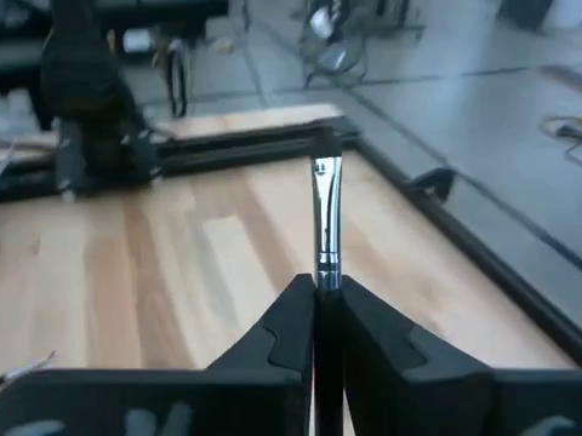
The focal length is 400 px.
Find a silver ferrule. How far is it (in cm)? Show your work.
Location: (325, 165)
Endpoints: (326, 158), (326, 290)
Size in the image = 290 − 158 = 132 px
True size ≈ 3.2 cm
Depth = focal length × true size ÷ size in the image = 400 × 3.2 ÷ 132 = 9.7 cm
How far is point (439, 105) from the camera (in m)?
3.008
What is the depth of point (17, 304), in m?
0.362
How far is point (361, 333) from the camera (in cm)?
7.6
